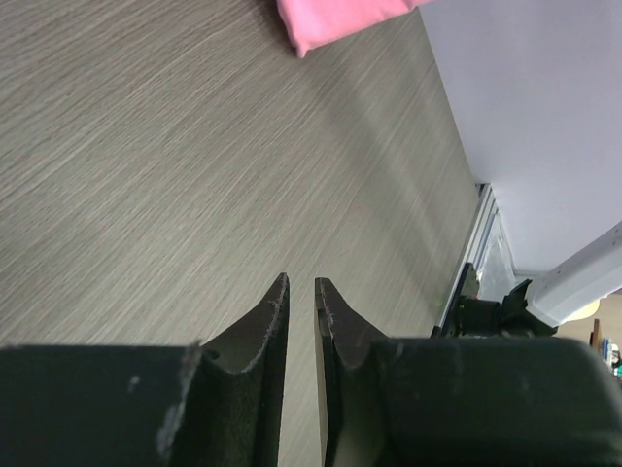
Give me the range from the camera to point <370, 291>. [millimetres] 468
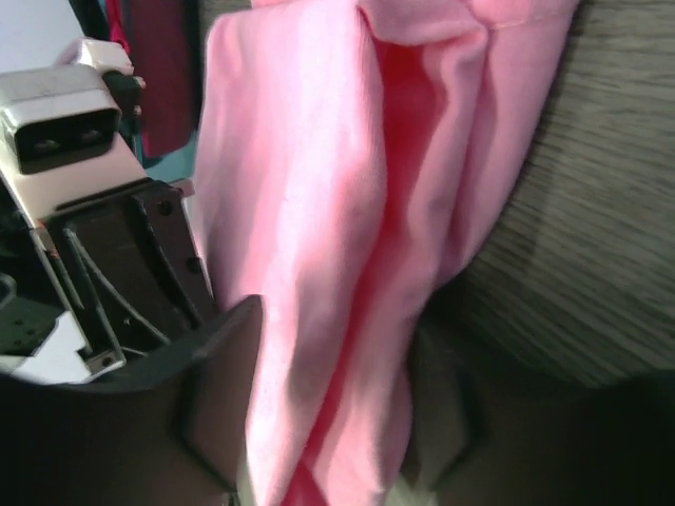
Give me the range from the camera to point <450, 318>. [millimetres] 131
